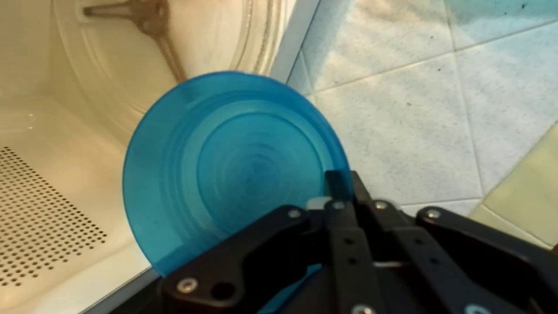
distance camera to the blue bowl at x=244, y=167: 7.2 in.
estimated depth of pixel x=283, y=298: 4.6 in.
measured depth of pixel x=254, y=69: 9.4 in.
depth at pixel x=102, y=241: 10.3 in.
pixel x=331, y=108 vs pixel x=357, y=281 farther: Pixel x=331, y=108.
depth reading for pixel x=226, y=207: 7.5 in.
